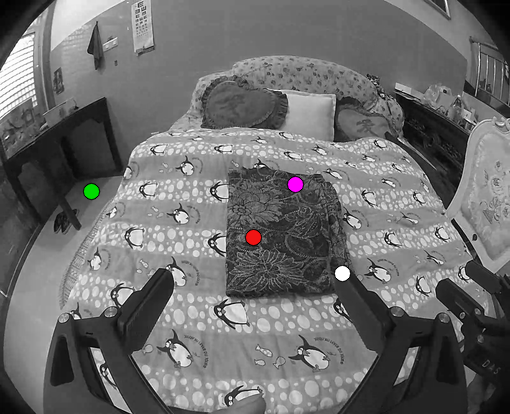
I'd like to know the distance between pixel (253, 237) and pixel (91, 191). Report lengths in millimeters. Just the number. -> 1963
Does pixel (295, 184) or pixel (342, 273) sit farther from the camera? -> pixel (295, 184)
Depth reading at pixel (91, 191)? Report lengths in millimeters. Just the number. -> 1440
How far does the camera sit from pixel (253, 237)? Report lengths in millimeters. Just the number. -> 348
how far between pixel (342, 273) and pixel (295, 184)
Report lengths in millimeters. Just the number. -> 348
